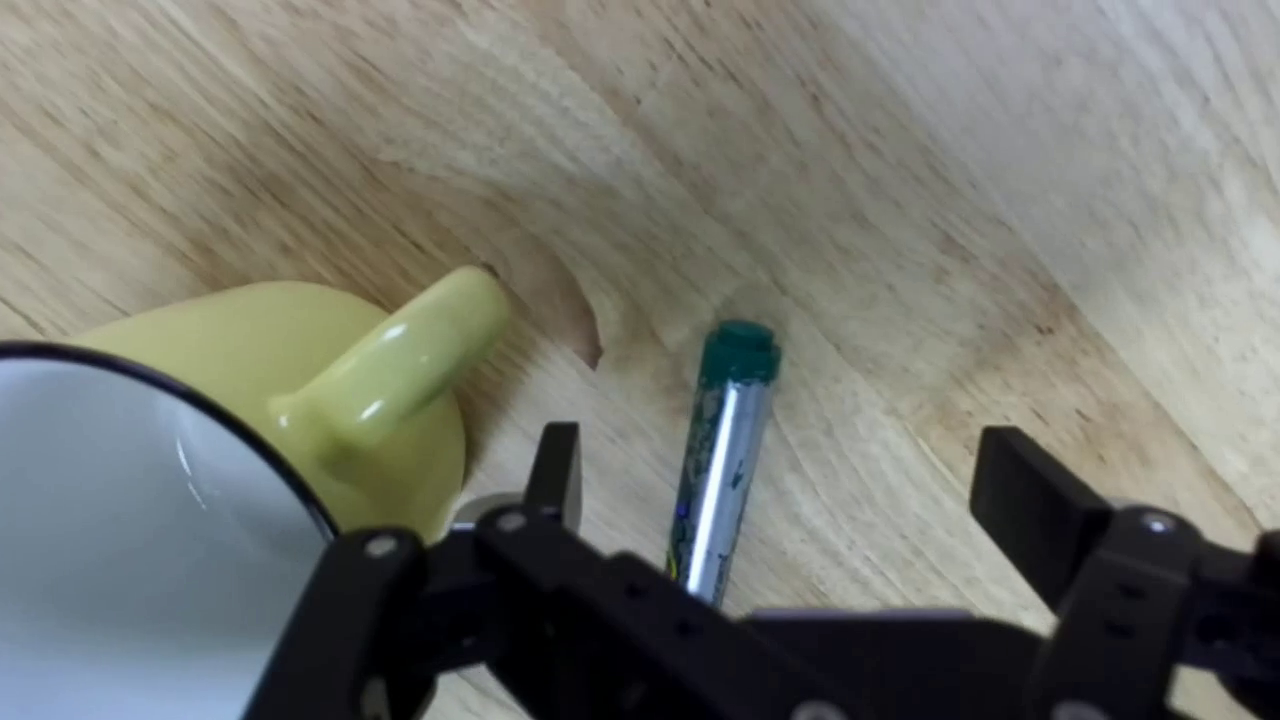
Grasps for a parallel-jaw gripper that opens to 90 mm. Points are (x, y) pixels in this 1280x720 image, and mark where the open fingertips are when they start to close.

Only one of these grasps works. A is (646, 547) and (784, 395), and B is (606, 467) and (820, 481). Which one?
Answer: B

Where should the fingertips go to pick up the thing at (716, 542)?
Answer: [[642, 435], [792, 462]]

